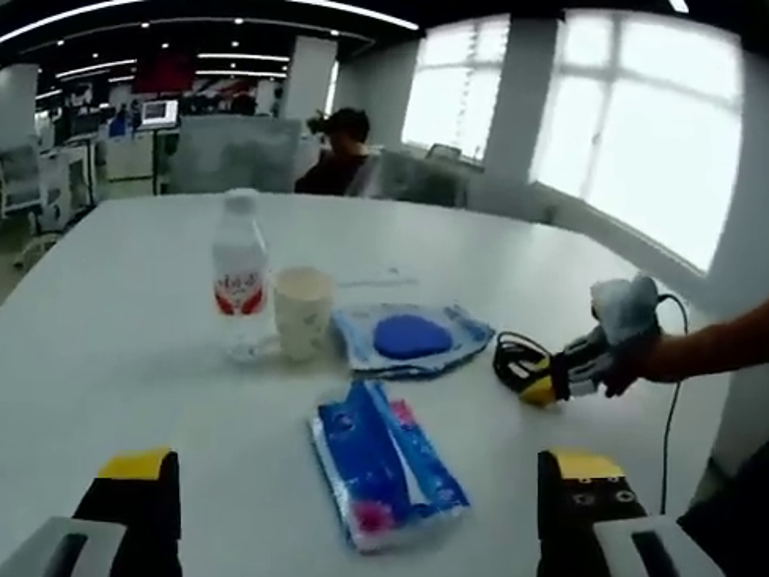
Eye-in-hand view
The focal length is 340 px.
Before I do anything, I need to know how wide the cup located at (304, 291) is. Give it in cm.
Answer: around 6 cm
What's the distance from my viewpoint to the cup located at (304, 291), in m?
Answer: around 0.34 m
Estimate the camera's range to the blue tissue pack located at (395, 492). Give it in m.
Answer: around 0.21 m
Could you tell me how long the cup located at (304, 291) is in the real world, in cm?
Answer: around 10 cm
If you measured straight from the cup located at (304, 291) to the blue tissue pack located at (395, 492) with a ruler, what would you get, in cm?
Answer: around 22 cm
